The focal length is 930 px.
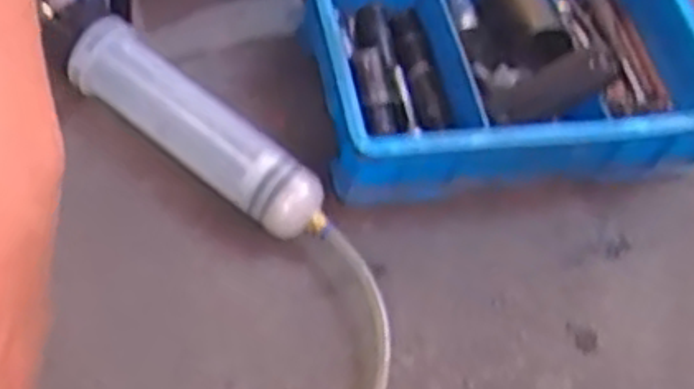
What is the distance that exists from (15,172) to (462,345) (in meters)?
0.382

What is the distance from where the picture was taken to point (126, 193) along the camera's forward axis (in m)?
0.601

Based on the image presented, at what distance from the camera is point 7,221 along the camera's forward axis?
0.267 metres

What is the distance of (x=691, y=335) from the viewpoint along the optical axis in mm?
623

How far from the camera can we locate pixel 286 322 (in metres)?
0.579

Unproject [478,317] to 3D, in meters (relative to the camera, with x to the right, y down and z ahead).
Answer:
(0.079, 0.076, 0.604)

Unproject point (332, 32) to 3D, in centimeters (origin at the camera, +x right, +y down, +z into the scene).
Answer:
(-1.2, -10.9, 62.7)

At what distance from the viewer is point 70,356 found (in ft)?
1.785

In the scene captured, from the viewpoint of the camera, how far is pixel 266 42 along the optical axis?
0.696 metres

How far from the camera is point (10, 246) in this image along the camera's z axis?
0.272 metres

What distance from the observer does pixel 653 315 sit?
0.627 m

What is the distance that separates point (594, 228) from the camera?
65.4 centimetres

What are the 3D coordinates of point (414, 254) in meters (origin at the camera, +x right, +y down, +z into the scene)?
(0.041, 0.038, 0.617)
